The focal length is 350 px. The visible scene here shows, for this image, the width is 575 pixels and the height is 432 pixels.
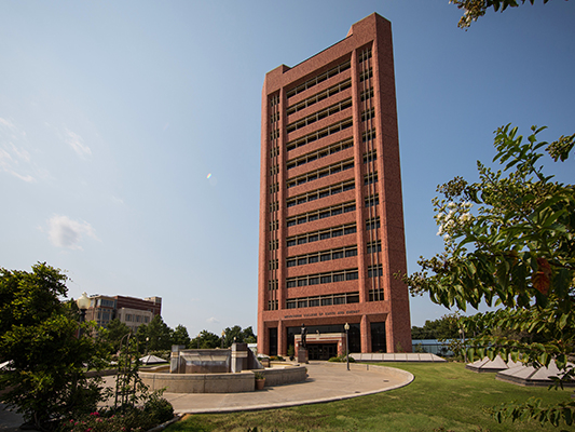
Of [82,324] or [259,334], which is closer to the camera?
[82,324]

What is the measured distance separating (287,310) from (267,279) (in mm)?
6456

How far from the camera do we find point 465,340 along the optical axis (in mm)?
3803

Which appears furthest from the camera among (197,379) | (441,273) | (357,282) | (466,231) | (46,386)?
(357,282)

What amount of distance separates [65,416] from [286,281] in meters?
46.1

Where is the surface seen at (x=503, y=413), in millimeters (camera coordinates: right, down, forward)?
(2297, 2092, 3740)

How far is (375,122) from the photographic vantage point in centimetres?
5248

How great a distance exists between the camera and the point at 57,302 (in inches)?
454

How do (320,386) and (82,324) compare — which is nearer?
(82,324)

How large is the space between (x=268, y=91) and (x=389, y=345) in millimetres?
48094

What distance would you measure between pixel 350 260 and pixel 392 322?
9.98 m

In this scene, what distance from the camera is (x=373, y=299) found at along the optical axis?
4685 centimetres

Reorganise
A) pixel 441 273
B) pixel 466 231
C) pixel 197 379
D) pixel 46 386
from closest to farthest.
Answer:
pixel 466 231 → pixel 441 273 → pixel 46 386 → pixel 197 379

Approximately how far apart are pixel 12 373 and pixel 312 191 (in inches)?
1935

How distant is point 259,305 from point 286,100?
3641 cm

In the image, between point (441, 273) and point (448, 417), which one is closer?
point (441, 273)

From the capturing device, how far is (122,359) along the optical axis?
37.2ft

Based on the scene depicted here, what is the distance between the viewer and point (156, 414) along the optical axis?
36.6ft

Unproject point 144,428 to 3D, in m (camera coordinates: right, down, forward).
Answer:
(-4.14, 6.13, 10.26)

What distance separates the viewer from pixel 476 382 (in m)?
17.3

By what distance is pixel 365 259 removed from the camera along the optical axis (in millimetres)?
48509

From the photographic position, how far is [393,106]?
2115 inches

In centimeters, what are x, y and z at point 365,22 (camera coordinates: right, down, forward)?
(1250, -3109, 5657)
